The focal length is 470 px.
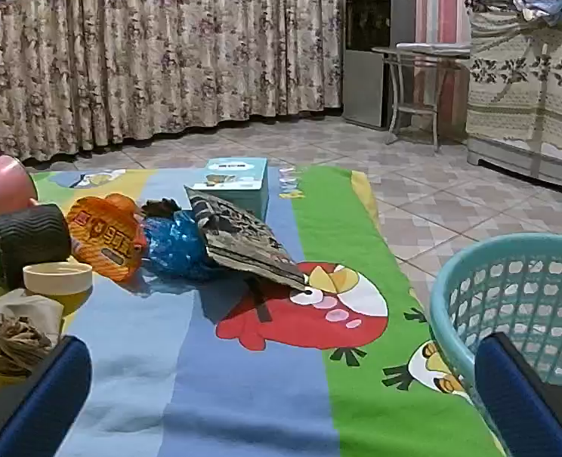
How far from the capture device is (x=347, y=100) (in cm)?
313.6

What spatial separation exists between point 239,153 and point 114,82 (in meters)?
0.828

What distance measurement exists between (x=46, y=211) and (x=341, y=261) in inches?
10.93

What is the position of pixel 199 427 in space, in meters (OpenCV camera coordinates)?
(-0.045, 0.111, 0.240)

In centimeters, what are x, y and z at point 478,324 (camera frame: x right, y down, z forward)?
(19.6, 9.7, 42.8)

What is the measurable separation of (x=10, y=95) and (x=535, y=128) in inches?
104.01

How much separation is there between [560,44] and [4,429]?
2207 millimetres

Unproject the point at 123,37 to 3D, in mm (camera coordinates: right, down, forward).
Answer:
(-890, -1064, 2352)

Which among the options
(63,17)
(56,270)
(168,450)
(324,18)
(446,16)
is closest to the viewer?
(168,450)

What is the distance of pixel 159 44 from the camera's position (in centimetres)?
249.7

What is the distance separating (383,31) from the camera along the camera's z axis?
2.749 m

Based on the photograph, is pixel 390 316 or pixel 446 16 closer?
pixel 390 316

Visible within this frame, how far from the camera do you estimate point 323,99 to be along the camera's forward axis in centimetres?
320.4

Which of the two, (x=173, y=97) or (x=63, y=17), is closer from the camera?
(x=63, y=17)

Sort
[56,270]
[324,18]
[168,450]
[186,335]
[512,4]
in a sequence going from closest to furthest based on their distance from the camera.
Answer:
[168,450]
[186,335]
[56,270]
[512,4]
[324,18]

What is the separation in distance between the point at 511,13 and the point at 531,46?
7.22 inches

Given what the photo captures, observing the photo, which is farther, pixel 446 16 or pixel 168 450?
pixel 446 16

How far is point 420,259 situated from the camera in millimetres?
1412

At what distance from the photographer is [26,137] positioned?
2.231m

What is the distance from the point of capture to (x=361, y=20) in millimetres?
2845

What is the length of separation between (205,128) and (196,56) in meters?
0.480

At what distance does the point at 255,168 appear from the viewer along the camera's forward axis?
527 millimetres

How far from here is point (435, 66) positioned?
2566 mm
